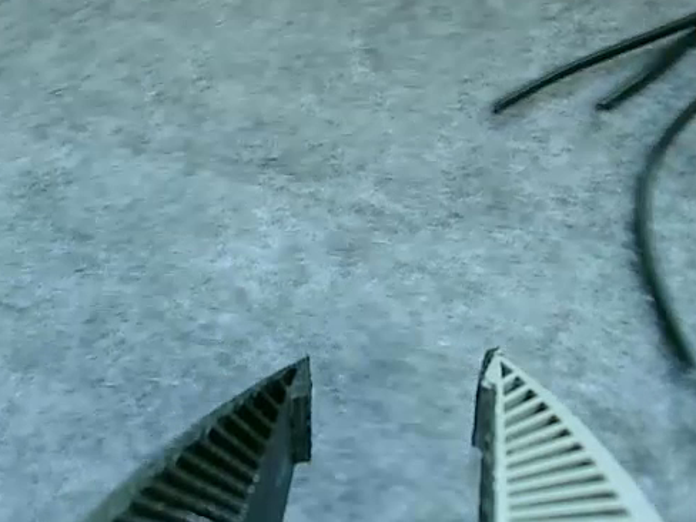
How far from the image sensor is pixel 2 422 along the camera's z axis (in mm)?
176

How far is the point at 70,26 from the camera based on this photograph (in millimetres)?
254

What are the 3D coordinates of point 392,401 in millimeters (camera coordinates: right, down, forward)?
(12, 36, 164)

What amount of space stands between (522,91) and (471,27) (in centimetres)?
3.7

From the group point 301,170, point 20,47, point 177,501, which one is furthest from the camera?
point 20,47

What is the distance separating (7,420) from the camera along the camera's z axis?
0.18m

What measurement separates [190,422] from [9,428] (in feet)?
0.17

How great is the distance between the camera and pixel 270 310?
0.18m

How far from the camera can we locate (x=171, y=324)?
0.18m

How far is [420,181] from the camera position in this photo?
0.20m

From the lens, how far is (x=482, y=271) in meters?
0.18

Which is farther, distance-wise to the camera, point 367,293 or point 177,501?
point 367,293

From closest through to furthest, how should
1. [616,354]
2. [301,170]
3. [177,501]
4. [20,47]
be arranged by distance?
1. [177,501]
2. [616,354]
3. [301,170]
4. [20,47]

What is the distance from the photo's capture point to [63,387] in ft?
0.59

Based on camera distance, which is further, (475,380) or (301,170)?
(301,170)

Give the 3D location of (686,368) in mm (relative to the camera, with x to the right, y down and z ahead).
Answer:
(83, 26, 157)

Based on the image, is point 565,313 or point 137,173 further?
point 137,173

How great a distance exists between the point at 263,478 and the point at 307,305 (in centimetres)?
8.1

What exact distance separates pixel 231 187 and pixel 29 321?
0.07 metres

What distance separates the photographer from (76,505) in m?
0.16

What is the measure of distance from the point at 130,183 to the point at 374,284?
3.55 inches

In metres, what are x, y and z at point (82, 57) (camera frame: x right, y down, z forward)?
(-0.100, -0.076, 0.245)

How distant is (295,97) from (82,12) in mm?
104
